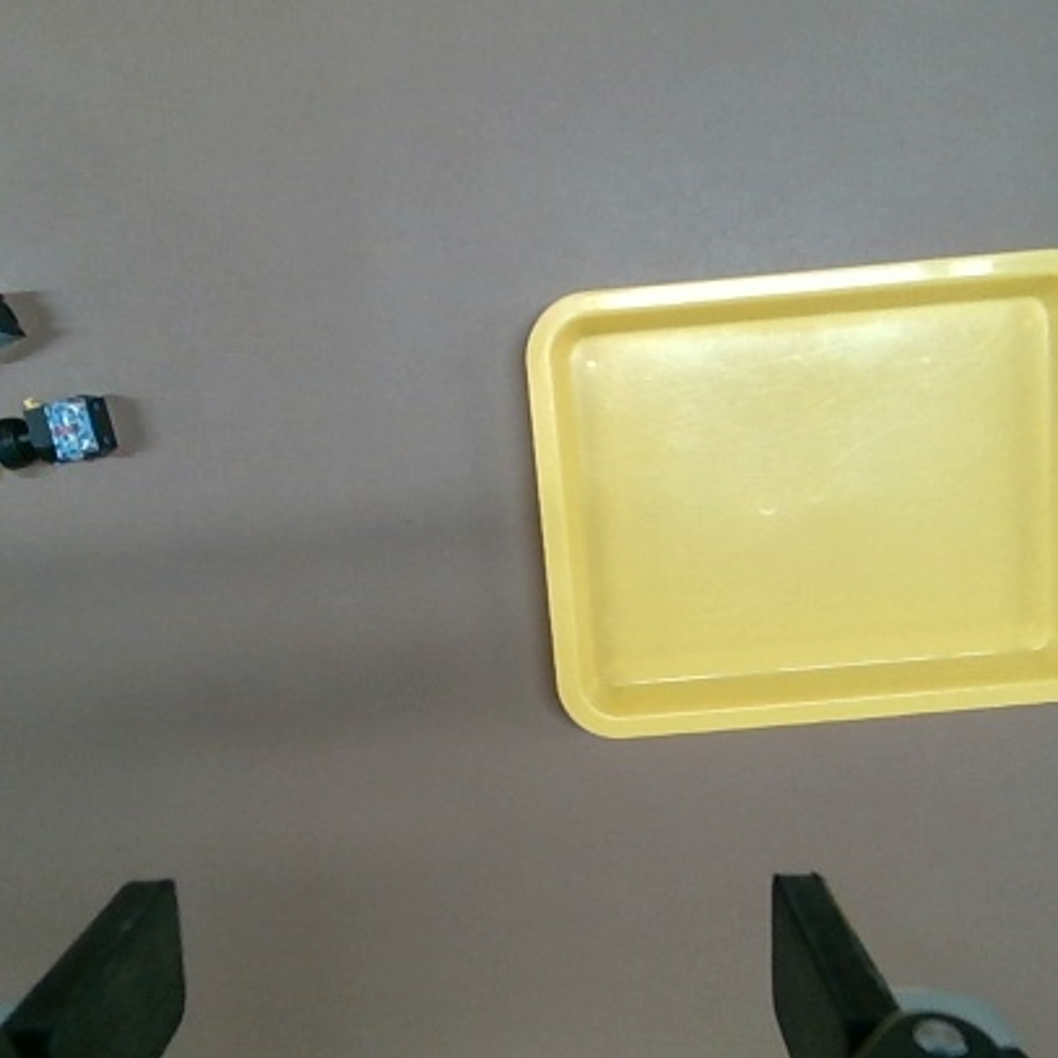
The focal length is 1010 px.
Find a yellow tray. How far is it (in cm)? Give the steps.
Location: (830, 487)
Edge pixels: (815, 273), (855, 716)
Apparent span = sqrt((855 - 815)**2 + (716 - 273)**2) = 445 px
Actual span ~ 26.2 cm
Depth = focal length * actual span / apparent span = 1010 * 26.2 / 445 = 59.5 cm
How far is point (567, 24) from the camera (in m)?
0.571
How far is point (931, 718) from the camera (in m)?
0.630
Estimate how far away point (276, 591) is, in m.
0.628
